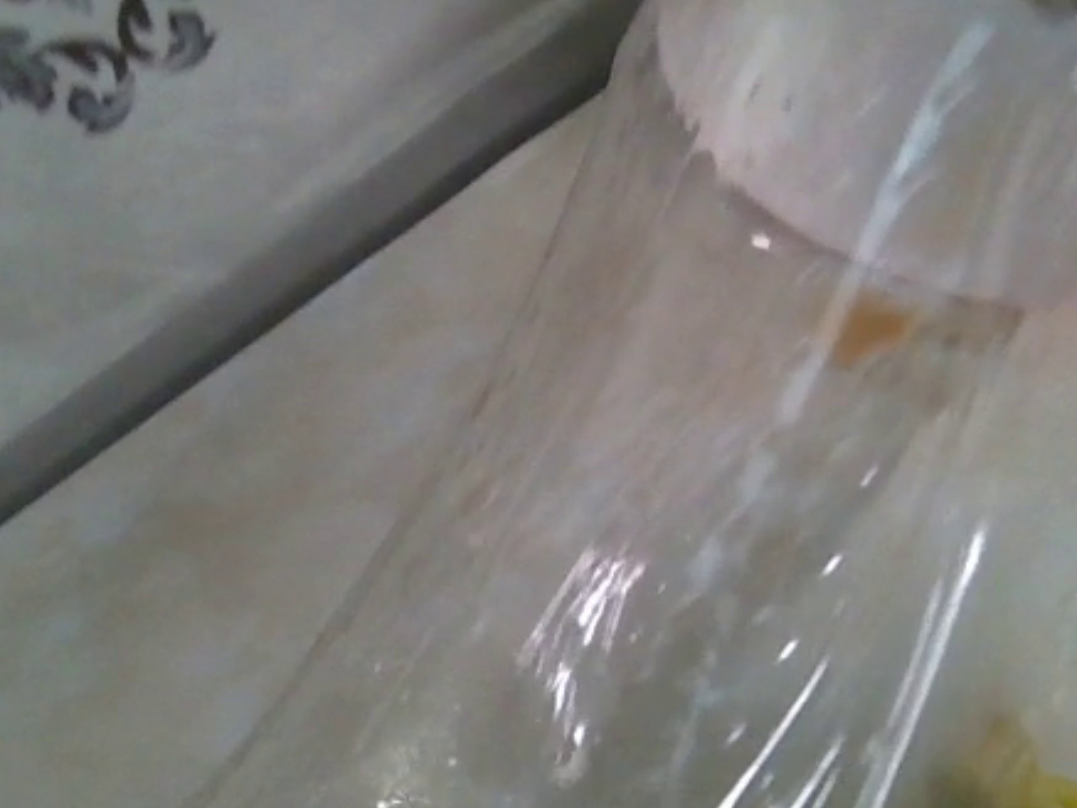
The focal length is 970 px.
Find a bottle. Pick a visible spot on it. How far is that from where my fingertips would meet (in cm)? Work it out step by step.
Where the fingertips would meet: pixel (445, 807), depth ≈ 9.4 cm
Bottle: pixel (654, 747), depth ≈ 11.5 cm
Forward = object depth − fingertip depth = 11.5 − 9.4 = 2.1 cm
Right of the fingertips ≈ 2.5 cm
Down from the fingertips ≈ 0.1 cm
Total distance = √(forward² + right² + down²) = √(2.1² + 2.5² + 0.1²) = 3.3 cm
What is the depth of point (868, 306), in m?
0.12
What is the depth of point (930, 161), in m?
0.13
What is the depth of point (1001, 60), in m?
0.13
